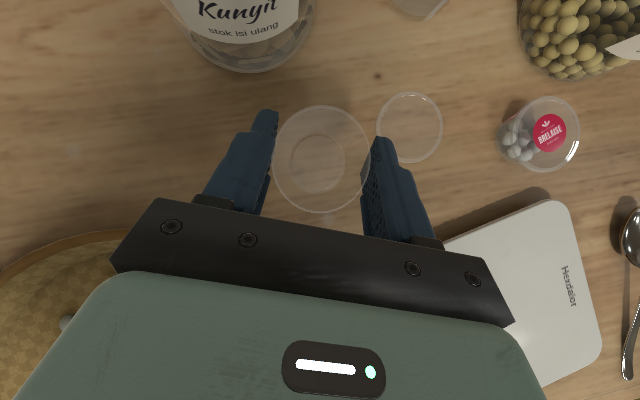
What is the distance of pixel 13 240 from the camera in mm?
193

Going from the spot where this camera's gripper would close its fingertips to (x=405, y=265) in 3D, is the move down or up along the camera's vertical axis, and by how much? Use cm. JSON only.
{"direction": "down", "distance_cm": 5.0}

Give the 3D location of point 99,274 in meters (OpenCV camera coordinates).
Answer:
(-0.173, 0.058, 0.198)

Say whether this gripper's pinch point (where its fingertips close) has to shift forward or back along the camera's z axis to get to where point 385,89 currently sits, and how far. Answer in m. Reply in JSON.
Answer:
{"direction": "forward", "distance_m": 0.066}

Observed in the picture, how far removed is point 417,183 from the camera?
0.743 feet

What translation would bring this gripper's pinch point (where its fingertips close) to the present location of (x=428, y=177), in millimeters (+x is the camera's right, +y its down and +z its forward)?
(96, 13, 77)

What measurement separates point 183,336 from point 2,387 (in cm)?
29.7

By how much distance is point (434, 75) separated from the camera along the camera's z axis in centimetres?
22.0

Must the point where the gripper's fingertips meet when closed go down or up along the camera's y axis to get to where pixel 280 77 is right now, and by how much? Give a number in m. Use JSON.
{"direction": "up", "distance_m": 0.067}

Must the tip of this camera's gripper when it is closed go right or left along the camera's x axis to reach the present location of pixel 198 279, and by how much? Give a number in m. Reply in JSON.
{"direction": "left", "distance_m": 0.028}

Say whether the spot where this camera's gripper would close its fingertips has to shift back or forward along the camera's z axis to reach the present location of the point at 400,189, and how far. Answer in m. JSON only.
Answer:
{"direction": "back", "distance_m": 0.041}

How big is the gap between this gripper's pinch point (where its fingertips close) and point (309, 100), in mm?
78

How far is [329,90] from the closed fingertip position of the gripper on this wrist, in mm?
85

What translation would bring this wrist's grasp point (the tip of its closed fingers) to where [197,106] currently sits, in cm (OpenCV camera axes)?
(-9.9, -4.1, 5.0)

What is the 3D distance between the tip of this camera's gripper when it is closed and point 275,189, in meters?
0.077

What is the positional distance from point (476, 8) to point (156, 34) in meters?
0.264

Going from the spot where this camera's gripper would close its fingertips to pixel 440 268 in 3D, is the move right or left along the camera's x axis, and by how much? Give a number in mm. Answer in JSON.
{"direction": "right", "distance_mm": 31}

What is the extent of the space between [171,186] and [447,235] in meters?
0.243

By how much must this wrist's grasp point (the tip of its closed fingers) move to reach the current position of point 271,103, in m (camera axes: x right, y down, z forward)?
(-0.041, -0.046, 0.056)

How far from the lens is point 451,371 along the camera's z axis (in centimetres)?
5.0
